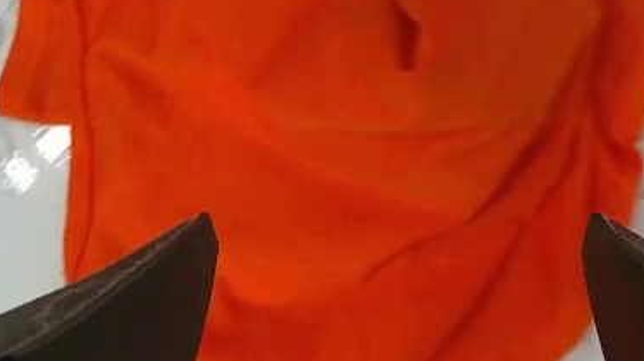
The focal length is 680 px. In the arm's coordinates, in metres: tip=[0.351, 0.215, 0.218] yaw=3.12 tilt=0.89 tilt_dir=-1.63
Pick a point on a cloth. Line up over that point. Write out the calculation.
Cloth: pixel (367, 48)
Spot straight below the gripper: (384, 198)
Gap right in the picture ~ -0.007 m
Gap up in the picture ~ 0.058 m
Picture right, in the arm's axes = (cos(yaw), sin(yaw)) = (cos(3.12), sin(3.12)) = (-1.000, 0.022)
Picture up, in the arm's axes = (-sin(yaw), cos(yaw)) = (-0.022, -1.000)
Move = gap right * picture right + gap up * picture up = -0.007 * (-1.000, 0.022) + 0.058 * (-0.022, -1.000) = (0.006, -0.058) m
Goal = tip + move = (0.351, 0.215) + (0.006, -0.058) = (0.357, 0.157) m
Distance to move = sqrt(0.006**2 + (-0.058)**2) = 0.058 m
Already lined up (within 0.02 m)? 0.058 >= 0.02, so no
